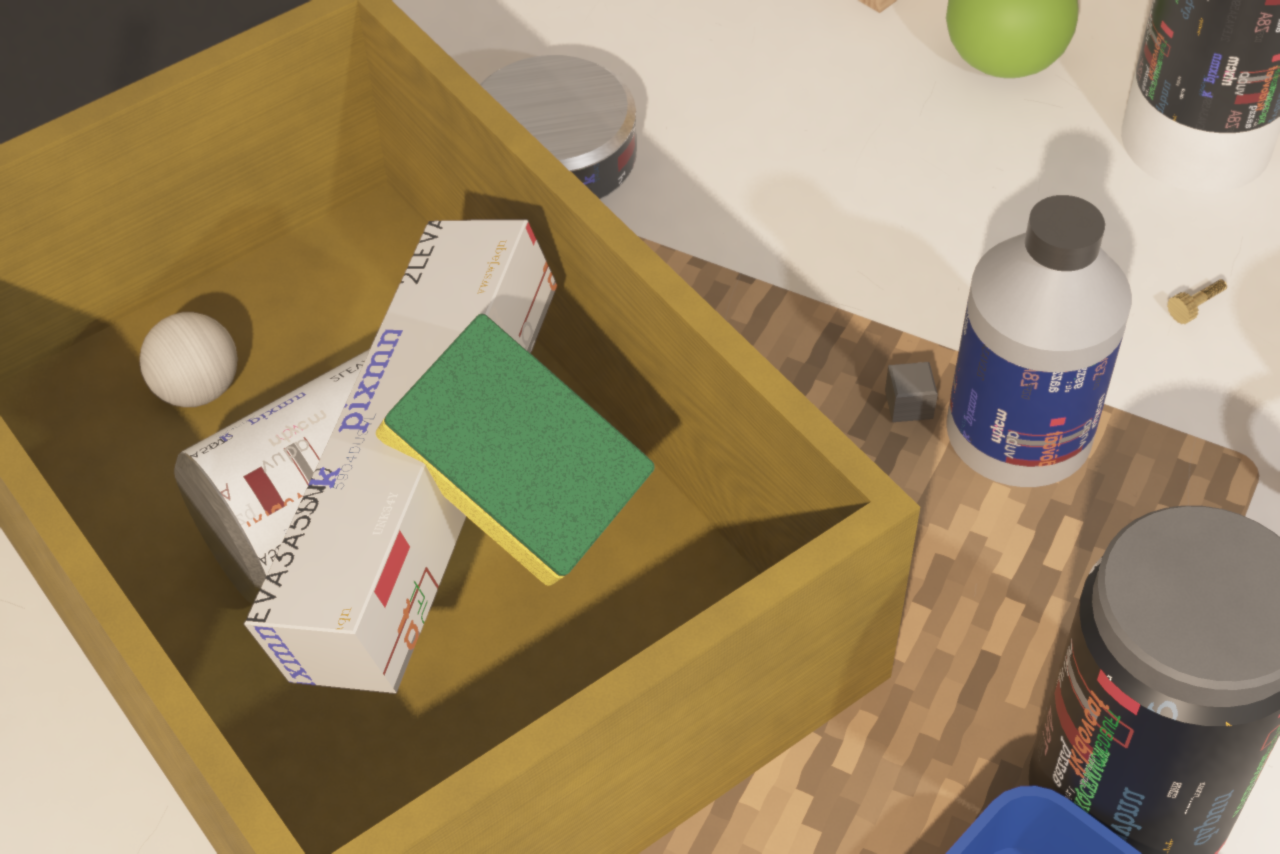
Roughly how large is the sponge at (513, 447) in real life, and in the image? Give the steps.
True size ≈ 8.8 cm
Edge pixels: (426, 371), (605, 528)
Apparent size = √((605 - 426)² + (528 - 371)²) = 238 px
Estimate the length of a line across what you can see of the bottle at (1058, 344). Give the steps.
True size ≈ 6.4 cm
Edge pixels: (964, 319), (1116, 360)
Apparent size = √((1116 - 964)² + (360 - 319)²) = 157 px
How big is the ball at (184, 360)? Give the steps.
True size ≈ 4.2 cm
Edge pixels: (140, 360), (236, 360)
Apparent size = 236 - 140 = 96 px
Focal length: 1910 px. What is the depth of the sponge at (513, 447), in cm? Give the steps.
Distance = focal length · true size / apparent size = 1910 · 8.8 / 238 = 70.6 cm
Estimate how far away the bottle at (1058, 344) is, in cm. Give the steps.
Distance = focal length · true size / apparent size = 1910 · 6.4 / 157 = 77.9 cm
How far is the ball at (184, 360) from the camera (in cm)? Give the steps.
Distance = focal length · true size / apparent size = 1910 · 4.2 / 96 = 83.6 cm
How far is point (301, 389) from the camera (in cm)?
79.6
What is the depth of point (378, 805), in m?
0.751
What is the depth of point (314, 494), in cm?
70.9
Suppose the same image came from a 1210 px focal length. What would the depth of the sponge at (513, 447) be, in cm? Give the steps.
Distance = focal length · true size / apparent size = 1210 · 8.8 / 238 = 44.7 cm
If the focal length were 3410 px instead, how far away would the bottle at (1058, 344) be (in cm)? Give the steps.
Distance = focal length · true size / apparent size = 3410 · 6.4 / 157 = 139.0 cm
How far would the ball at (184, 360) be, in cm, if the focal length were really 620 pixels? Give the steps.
Distance = focal length · true size / apparent size = 620 · 4.2 / 96 = 27.1 cm
